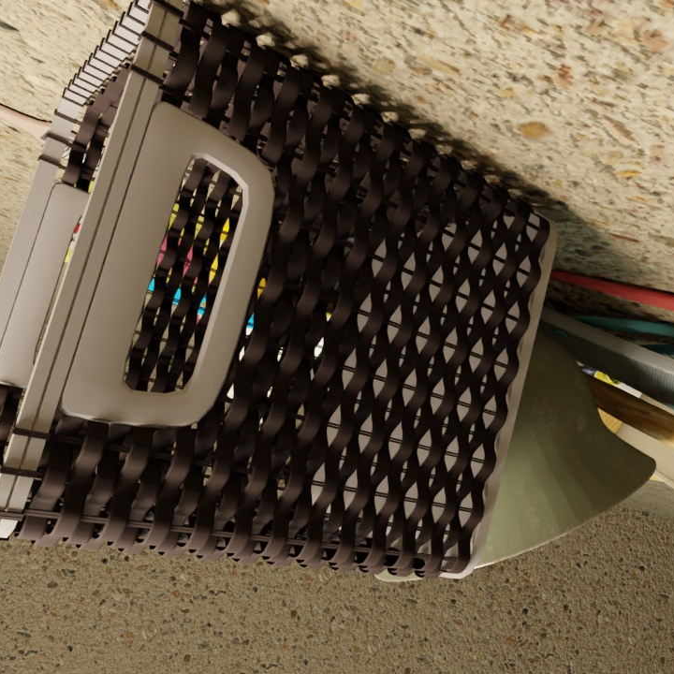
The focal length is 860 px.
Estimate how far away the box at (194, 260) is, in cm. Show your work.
Edges: (239, 184), (149, 336)
Real span ≈ 17.0 cm
Apparent span = √((239 - 149)² + (336 - 184)²) = 177 px
Depth = focal length × real span / apparent span = 860 × 17.0 / 177 = 82.6 cm
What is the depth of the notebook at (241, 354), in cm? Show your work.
Edges: (201, 310), (229, 398)
Real span ≈ 11.7 cm
Apparent span = √((229 - 201)² + (398 - 310)²) = 92 px
Depth = focal length × real span / apparent span = 860 × 11.7 / 92 = 109.4 cm
